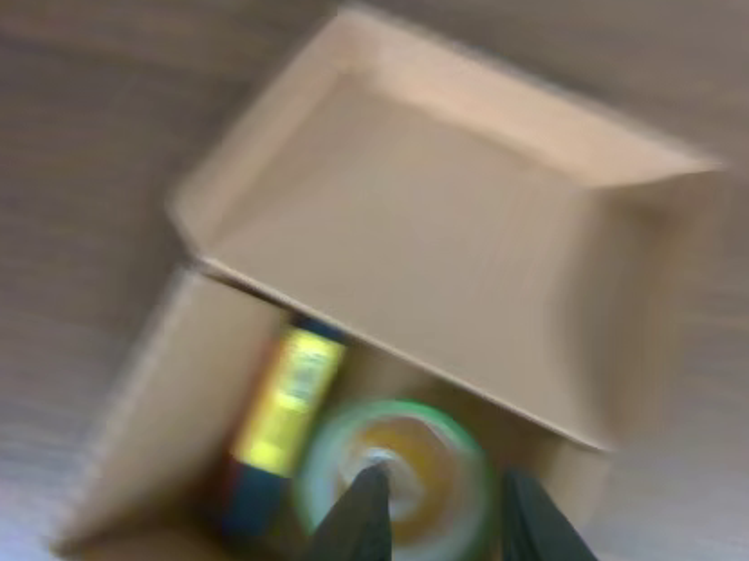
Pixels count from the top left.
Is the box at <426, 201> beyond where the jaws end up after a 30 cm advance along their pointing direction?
no

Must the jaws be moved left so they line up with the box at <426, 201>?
yes

